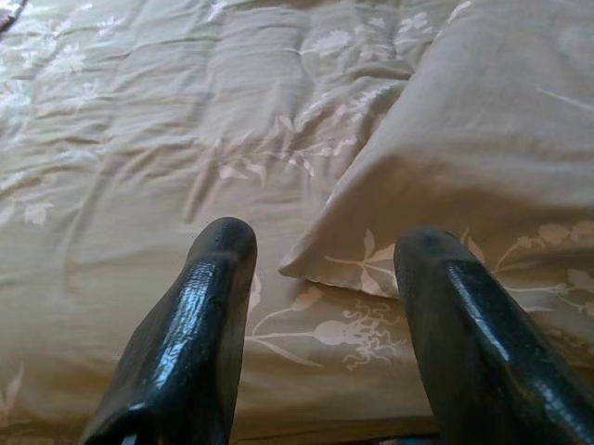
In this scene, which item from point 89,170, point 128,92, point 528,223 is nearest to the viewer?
point 528,223

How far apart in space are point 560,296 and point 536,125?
5.20 inches

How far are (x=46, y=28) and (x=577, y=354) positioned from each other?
2.987 feet

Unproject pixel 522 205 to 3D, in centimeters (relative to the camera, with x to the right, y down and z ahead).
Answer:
(16.2, -1.3, 27.0)

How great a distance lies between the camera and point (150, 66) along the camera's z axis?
58.4 centimetres

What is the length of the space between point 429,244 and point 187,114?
488mm

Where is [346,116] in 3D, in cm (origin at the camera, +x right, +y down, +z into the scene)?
(5.9, -13.5, 46.9)

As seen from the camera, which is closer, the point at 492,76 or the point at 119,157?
the point at 492,76

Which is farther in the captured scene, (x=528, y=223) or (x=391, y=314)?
(x=391, y=314)

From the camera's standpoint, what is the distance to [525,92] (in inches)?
12.28

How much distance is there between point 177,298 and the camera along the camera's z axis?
0.07m

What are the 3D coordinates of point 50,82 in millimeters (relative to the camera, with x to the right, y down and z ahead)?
(-397, -225, 591)

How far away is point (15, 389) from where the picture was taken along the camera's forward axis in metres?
0.36

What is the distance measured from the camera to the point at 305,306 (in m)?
0.35

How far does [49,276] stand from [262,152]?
0.899 feet

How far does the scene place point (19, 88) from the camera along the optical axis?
0.59 metres

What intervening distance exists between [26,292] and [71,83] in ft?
1.16

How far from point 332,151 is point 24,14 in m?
0.69

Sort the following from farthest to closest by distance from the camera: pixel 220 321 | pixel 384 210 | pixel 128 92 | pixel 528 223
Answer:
pixel 128 92 → pixel 384 210 → pixel 528 223 → pixel 220 321

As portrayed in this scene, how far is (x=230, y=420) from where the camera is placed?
7.4 cm

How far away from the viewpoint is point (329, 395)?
13.16 inches

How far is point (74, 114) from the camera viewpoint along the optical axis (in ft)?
1.78
